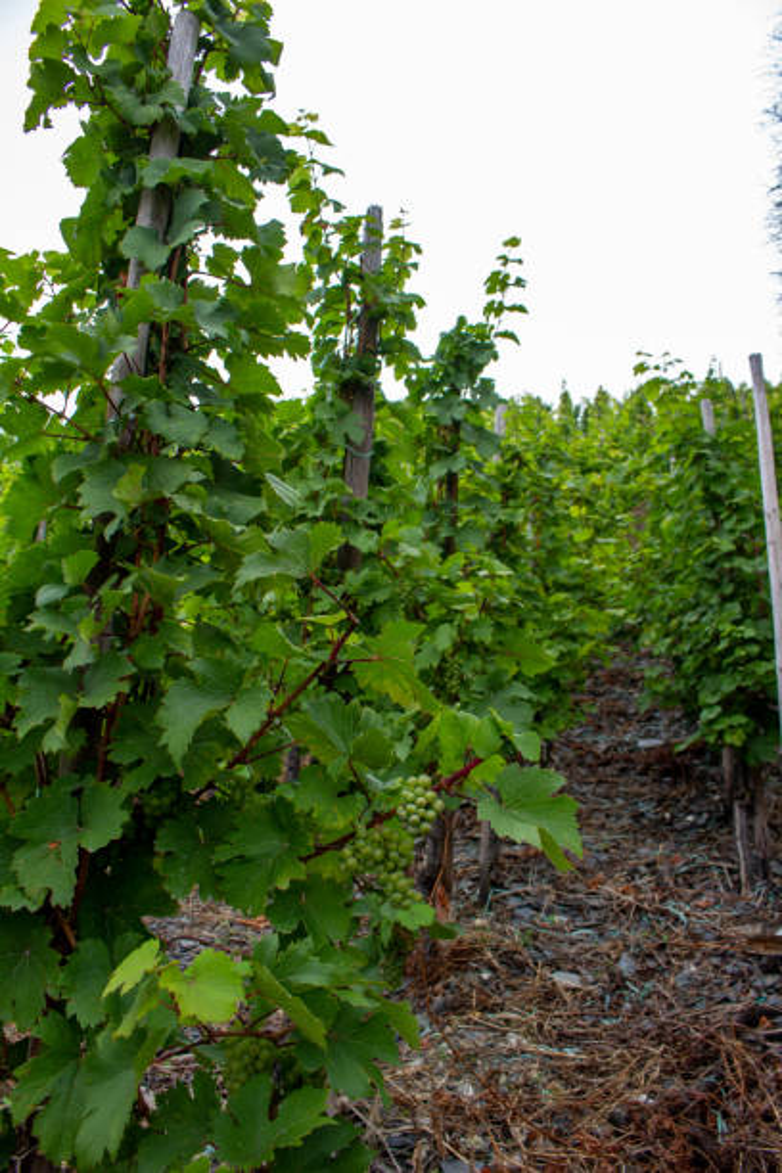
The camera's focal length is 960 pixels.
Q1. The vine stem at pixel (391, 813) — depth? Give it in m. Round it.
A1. 1.42 m

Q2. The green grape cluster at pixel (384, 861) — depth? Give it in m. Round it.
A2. 1.47 m

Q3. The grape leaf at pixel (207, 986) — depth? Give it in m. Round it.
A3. 1.06 m

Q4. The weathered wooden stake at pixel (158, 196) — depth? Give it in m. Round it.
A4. 1.56 m

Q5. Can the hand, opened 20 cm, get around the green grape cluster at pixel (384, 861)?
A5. yep

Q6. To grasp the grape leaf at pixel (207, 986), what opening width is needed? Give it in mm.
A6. 95 mm

